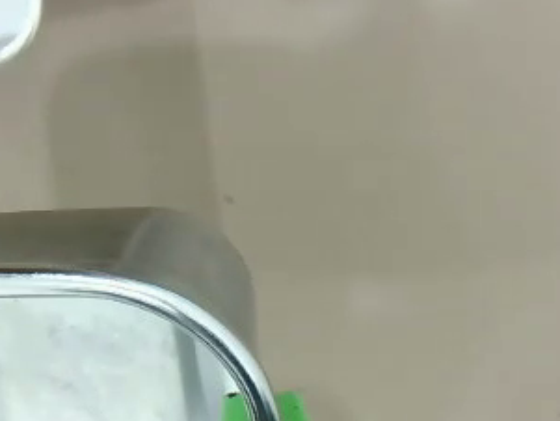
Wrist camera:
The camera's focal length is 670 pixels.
[INFO] estimated depth of the point at (x=320, y=54): 10.8 inches
[INFO] proximity winner the point at (x=291, y=388) vs the point at (x=384, y=81): the point at (x=384, y=81)
[INFO] lens-to-point at (x=467, y=289) distance: 11.4 inches
[INFO] the point at (x=296, y=235) depth: 11.7 inches
[INFO] the point at (x=231, y=64) z distance from camera: 11.1 inches
[INFO] depth at the point at (x=136, y=190): 12.0 inches
